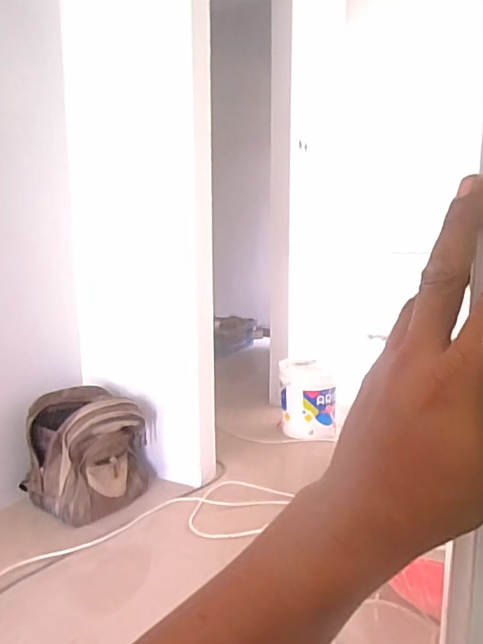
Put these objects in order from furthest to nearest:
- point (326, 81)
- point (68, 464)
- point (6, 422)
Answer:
point (326, 81)
point (6, 422)
point (68, 464)

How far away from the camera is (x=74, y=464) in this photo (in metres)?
1.597

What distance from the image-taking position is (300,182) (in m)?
2.641

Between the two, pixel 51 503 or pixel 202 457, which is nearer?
pixel 51 503

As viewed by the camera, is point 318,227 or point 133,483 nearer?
point 133,483

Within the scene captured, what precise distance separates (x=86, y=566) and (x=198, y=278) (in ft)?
3.281

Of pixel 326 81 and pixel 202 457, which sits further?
pixel 326 81

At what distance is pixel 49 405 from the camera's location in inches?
66.18

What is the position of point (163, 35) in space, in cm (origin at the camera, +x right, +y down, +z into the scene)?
(-27.0, -99.3, 171.8)

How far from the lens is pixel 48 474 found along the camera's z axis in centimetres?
163.8

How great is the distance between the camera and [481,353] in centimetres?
20.3

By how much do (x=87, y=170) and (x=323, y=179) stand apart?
4.356 feet

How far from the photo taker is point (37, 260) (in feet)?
6.708

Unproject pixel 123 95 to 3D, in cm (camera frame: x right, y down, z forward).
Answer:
(-45.3, -86.6, 189.2)

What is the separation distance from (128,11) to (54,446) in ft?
4.964

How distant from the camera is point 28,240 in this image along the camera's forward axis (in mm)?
2005

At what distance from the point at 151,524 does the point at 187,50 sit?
5.279 feet

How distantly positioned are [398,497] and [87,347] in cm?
203.2

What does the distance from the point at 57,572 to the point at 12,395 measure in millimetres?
744

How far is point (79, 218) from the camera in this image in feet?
6.789

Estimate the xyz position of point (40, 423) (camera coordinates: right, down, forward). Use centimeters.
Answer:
(-67.2, 33.9, 165.4)

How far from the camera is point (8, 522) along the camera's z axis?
1.655m

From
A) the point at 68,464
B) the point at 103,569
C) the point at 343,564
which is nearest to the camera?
the point at 343,564
